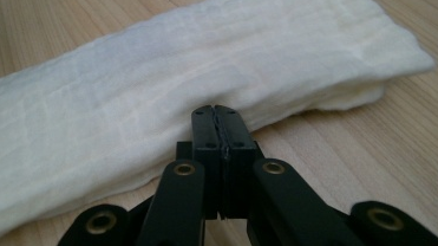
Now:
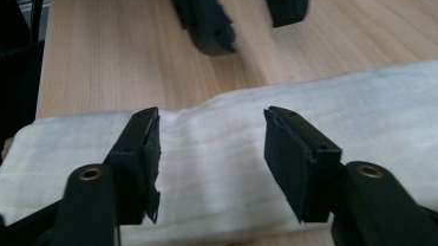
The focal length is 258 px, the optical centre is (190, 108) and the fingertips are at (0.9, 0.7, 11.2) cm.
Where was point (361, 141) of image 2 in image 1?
[92, 110]
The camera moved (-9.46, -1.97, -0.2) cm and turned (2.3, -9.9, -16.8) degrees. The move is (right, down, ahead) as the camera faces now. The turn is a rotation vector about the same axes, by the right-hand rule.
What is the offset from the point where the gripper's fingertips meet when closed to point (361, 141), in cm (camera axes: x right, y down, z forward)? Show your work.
Match in image 1: (92, 110)
Lens distortion: small
Corrected for the turn = (92, 110) rotated by (-2.3, 9.9, 16.8) degrees = (142, 99)
Parallax in x = 142 - 361 = -219 px
Pixels from centre = 142 - 190 = -48 px
Depth = (focal length * move right - pixels from centre * move ahead) / parallax = (258 * (-9.46) - (-48) * (-0.2)) / (-219) = (-2440.68 - 9.6) / (-219) = -2450.28 / (-219) = 11.2 cm
Right of the camera = (x - centre x) * depth / focal length = (361 - 190) * 11.2 / 258 = 7.4 cm
Down from the camera = (y - centre y) * depth / focal length = (141 - 108) * 11.2 / 258 = 1.4 cm
Offset = (right, down, depth) - fingertips = (7.4, 1.4, 11.2) - (0.9, 0.7, 11.2) = (6.5, 0.7, 0.0) cm
Between the fingers? no
